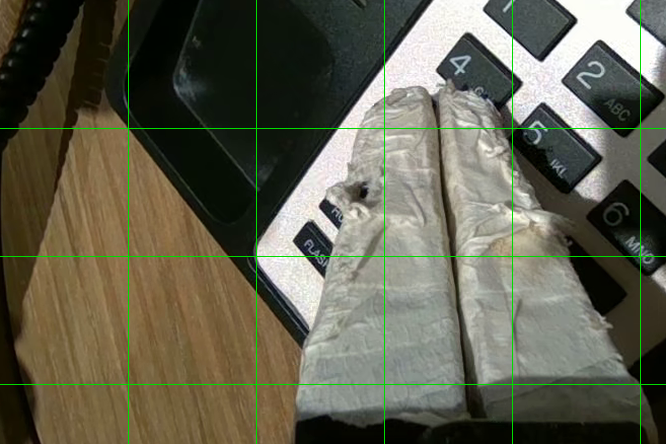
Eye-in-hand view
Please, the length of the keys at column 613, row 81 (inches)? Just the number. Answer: 0.6
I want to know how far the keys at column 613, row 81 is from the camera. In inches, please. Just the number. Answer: 4.5
